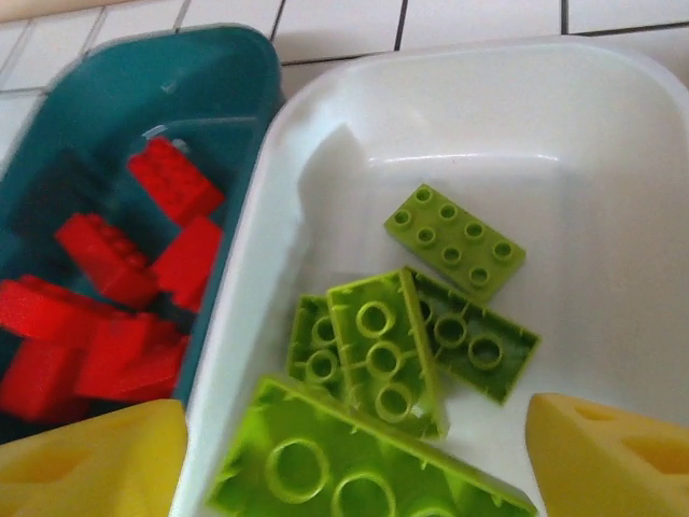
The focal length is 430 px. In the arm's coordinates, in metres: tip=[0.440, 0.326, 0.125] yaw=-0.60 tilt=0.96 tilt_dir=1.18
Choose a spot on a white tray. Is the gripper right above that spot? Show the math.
White tray: at (553, 137)
Where the gripper would land: (409, 441)
Offset right in the image ≈ 0.078 m
Offset up in the image ≈ 0.131 m
Image right, in the arm's axes = (cos(yaw), sin(yaw)) = (cos(-0.60), sin(-0.60)) = (0.825, -0.565)
Image up, in the arm's axes = (-sin(yaw), cos(yaw)) = (0.565, 0.825)
Move = offset right * image right + offset up * image up = 0.078 * (0.825, -0.565) + 0.131 * (0.565, 0.825) = (0.138, 0.064) m
Target = tip + move = (0.440, 0.326) + (0.138, 0.064) = (0.578, 0.390) m
Length of the move = sqrt(0.138^2 + 0.064^2) = 0.152 m
Lined up (within 0.02 m)? 0.152 >= 0.02, so no
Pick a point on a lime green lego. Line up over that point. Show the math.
Lime green lego: at (389, 368)
Where the gripper would land: (409, 441)
Offset right in the image ≈ -0.004 m
Offset up in the image ≈ 0.026 m
Image right, in the arm's axes = (cos(yaw), sin(yaw)) = (cos(-0.60), sin(-0.60)) = (0.825, -0.565)
Image up, in the arm's axes = (-sin(yaw), cos(yaw)) = (0.565, 0.825)
Move = offset right * image right + offset up * image up = -0.004 * (0.825, -0.565) + 0.026 * (0.565, 0.825) = (0.011, 0.024) m
Target = tip + move = (0.440, 0.326) + (0.011, 0.024) = (0.451, 0.350) m
Length of the move = sqrt(0.011^2 + 0.024^2) = 0.026 m
Already lined up (within 0.02 m)? 0.026 >= 0.02, so no
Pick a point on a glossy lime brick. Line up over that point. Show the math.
Glossy lime brick: at (450, 239)
Where the gripper would land: (409, 441)
Offset right in the image ≈ 0.024 m
Offset up in the image ≈ 0.089 m
Image right, in the arm's axes = (cos(yaw), sin(yaw)) = (cos(-0.60), sin(-0.60)) = (0.825, -0.565)
Image up, in the arm's axes = (-sin(yaw), cos(yaw)) = (0.565, 0.825)
Move = offset right * image right + offset up * image up = 0.024 * (0.825, -0.565) + 0.089 * (0.565, 0.825) = (0.070, 0.060) m
Target = tip + move = (0.440, 0.326) + (0.070, 0.060) = (0.510, 0.386) m
Length of the move = sqrt(0.070^2 + 0.060^2) = 0.092 m
Already lined up (within 0.02 m)? 0.092 >= 0.02, so no
